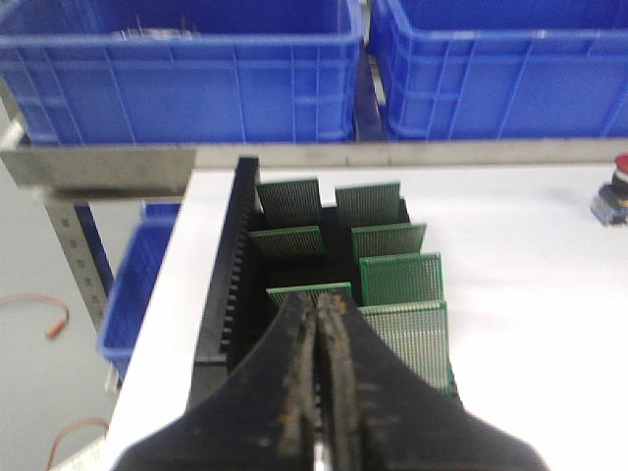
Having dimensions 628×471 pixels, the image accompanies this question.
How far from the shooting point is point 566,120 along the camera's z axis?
2.026 feet

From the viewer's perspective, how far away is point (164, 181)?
0.65m

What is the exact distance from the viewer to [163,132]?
60.9 cm

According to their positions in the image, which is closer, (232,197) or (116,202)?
(232,197)

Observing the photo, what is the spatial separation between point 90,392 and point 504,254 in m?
1.13

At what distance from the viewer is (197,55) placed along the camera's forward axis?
53.2 centimetres

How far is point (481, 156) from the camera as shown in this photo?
0.64 metres

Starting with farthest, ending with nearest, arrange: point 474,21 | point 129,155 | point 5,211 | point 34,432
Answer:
point 5,211 → point 34,432 → point 474,21 → point 129,155

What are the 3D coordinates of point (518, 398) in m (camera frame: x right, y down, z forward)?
(0.157, 0.143, 0.375)

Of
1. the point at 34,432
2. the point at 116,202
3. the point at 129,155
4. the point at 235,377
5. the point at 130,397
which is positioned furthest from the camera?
the point at 34,432

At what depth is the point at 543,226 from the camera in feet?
1.77

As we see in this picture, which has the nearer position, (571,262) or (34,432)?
(571,262)

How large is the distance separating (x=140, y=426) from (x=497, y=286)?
13.23 inches

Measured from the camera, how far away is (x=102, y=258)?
94.2 centimetres

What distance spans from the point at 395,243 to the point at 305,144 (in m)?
0.26

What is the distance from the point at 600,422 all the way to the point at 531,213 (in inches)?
10.16

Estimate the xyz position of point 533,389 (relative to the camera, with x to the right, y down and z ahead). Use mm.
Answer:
(171, 137, 381)

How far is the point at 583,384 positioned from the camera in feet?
1.26

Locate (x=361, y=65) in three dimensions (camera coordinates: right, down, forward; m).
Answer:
(0.076, -0.241, 0.782)

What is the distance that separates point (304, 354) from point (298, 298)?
0.02 metres

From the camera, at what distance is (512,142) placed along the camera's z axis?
62.8 centimetres

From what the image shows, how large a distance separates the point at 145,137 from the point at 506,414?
502 millimetres

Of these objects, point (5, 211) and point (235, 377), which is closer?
point (235, 377)
